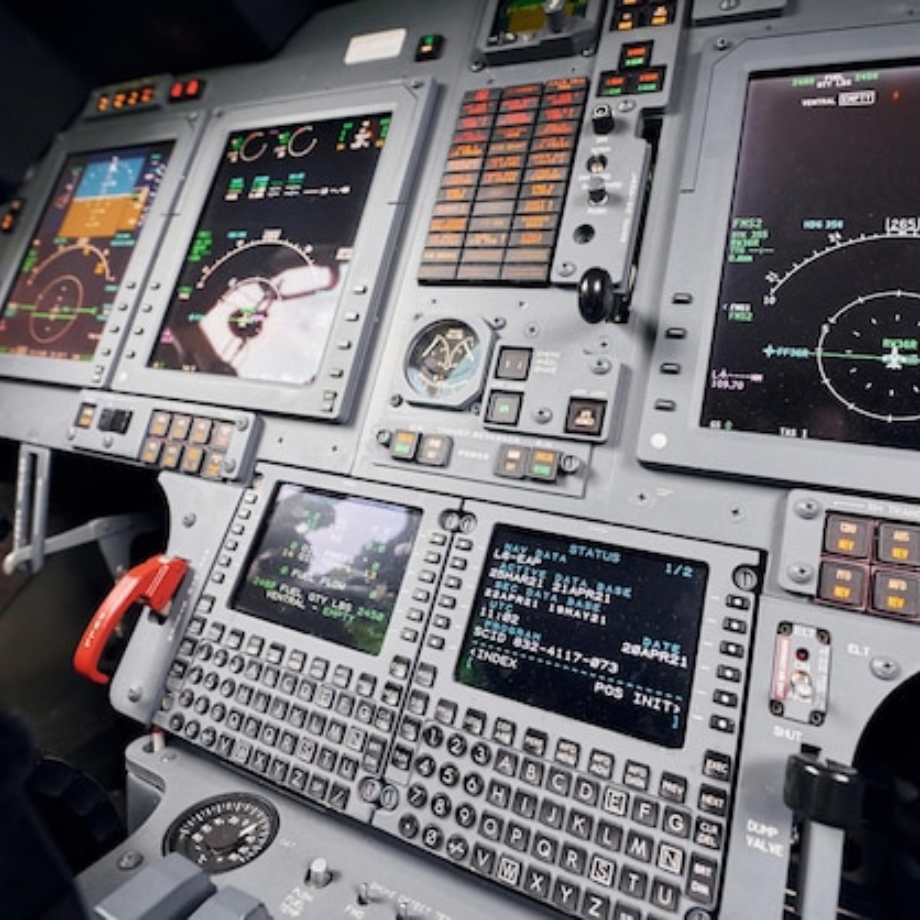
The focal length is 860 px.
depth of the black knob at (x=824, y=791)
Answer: 34.1cm
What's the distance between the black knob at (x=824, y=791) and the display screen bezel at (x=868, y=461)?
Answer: 15.5cm
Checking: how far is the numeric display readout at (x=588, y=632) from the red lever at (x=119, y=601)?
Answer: 26.9cm
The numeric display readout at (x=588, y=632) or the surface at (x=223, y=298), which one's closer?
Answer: the numeric display readout at (x=588, y=632)
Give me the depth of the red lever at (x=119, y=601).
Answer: 48.8cm
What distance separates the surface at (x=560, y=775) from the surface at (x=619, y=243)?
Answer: 29.0cm
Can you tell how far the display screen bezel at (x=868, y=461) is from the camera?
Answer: 40.9cm
